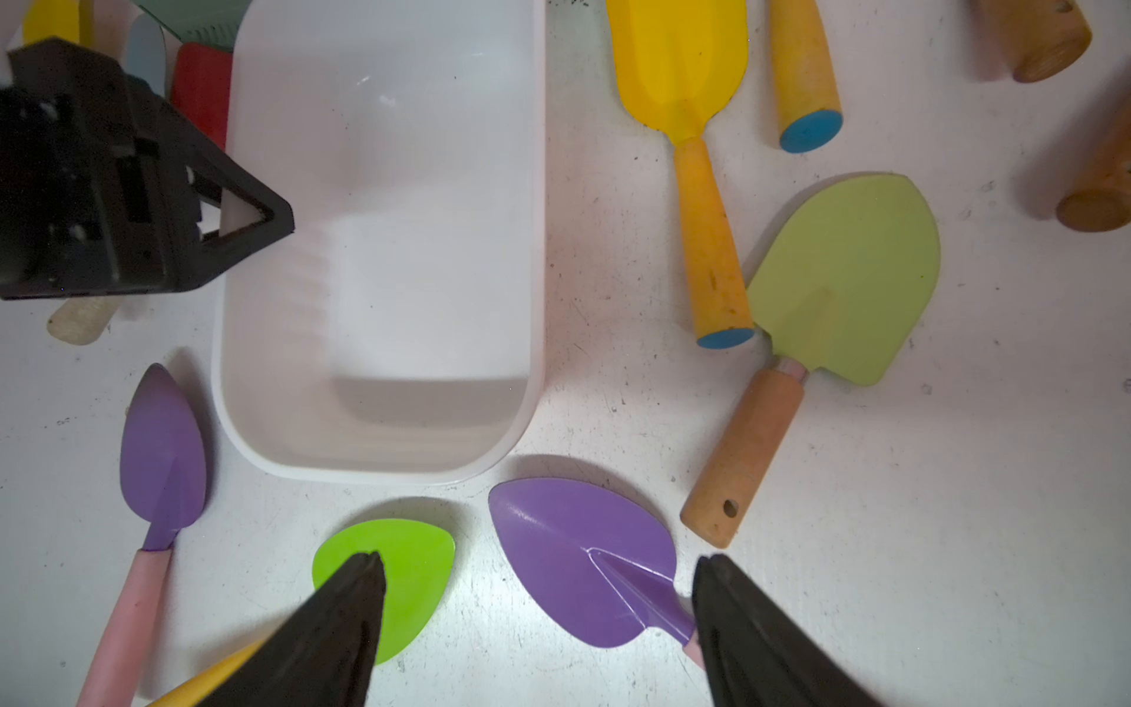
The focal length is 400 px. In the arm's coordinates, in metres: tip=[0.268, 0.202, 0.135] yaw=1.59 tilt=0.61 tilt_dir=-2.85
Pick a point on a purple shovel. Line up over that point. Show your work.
Purple shovel: pixel (587, 548)
Spot straight below the gripper: (589, 484)
Error right in the picture ≈ -0.002 m
Error up in the picture ≈ -0.032 m
Picture right, in the arm's axes = (cos(yaw), sin(yaw)) = (cos(1.59), sin(1.59)) = (-0.019, 1.000)
Picture up, in the arm's axes = (-sin(yaw), cos(yaw)) = (-1.000, -0.019)
Move = error right × picture right + error up × picture up = -0.002 × (-0.019, 1.000) + (-0.032) × (-1.000, -0.019) = (0.032, -0.001) m
Goal = tip + move = (0.268, 0.202) + (0.032, -0.001) = (0.300, 0.201) m
Distance to move = √(0.032² + (-0.001)²) = 0.032 m
Lined up to begin with (within 0.02 m)? 0.032 ≥ 0.02, so no
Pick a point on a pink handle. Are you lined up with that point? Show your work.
Pink handle: pixel (123, 646)
Spot straight below the gripper: (589, 484)
Error right in the picture ≈ -0.278 m
Error up in the picture ≈ -0.099 m
Picture right, in the arm's axes = (cos(yaw), sin(yaw)) = (cos(1.59), sin(1.59)) = (-0.019, 1.000)
Picture up, in the arm's axes = (-sin(yaw), cos(yaw)) = (-1.000, -0.019)
Move = error right × picture right + error up × picture up = -0.278 × (-0.019, 1.000) + (-0.099) × (-1.000, -0.019) = (0.104, -0.276) m
Goal = tip + move = (0.268, 0.202) + (0.104, -0.276) = (0.372, -0.074) m
Distance to move = √(0.104² + (-0.276)²) = 0.295 m
Lined up (within 0.02 m)? 0.295 ≥ 0.02, so no
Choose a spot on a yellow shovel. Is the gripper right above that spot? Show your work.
Yellow shovel: pixel (681, 45)
Spot straight below the gripper: (589, 484)
Error right in the picture ≈ 0.053 m
Error up in the picture ≈ 0.225 m
Picture right, in the arm's axes = (cos(yaw), sin(yaw)) = (cos(1.59), sin(1.59)) = (-0.019, 1.000)
Picture up, in the arm's axes = (-sin(yaw), cos(yaw)) = (-1.000, -0.019)
Move = error right × picture right + error up × picture up = 0.053 × (-0.019, 1.000) + 0.225 × (-1.000, -0.019) = (-0.226, 0.049) m
Goal = tip + move = (0.268, 0.202) + (-0.226, 0.049) = (0.042, 0.251) m
Distance to move = √((-0.226)² + 0.049²) = 0.231 m
Lined up (within 0.02 m)? 0.231 ≥ 0.02, so no
